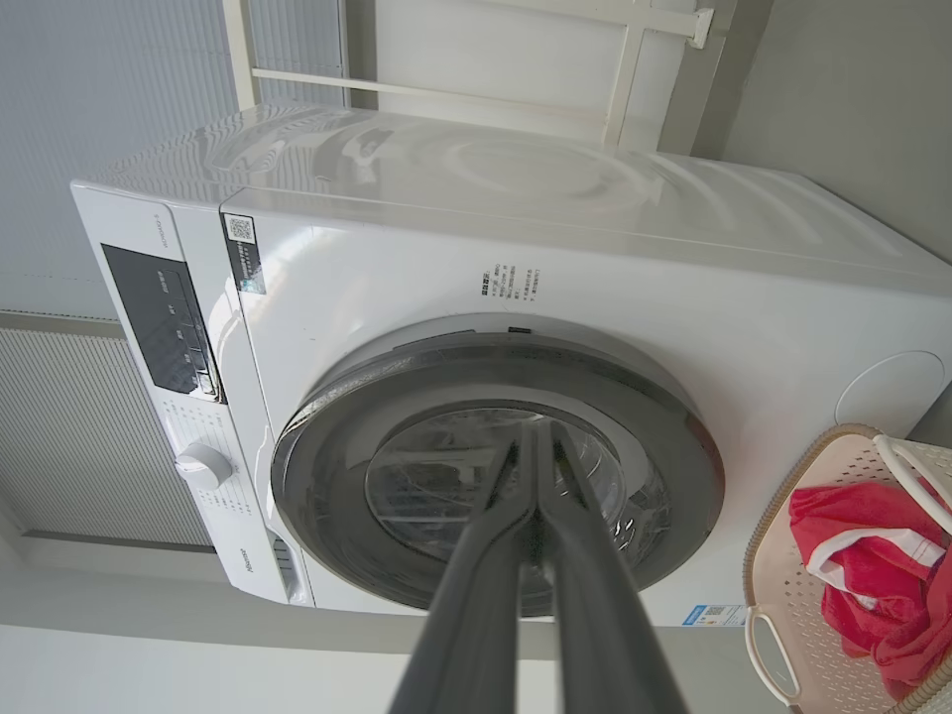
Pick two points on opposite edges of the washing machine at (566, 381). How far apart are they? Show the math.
Real size ~ 75.2 cm
Endpoints: (129, 337), (919, 418)
Apparent size = sqrt((919 - 129)**2 + (418 - 337)**2) = 794 px
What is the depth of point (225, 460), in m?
0.528
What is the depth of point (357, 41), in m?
1.074
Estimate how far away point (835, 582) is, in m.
0.487
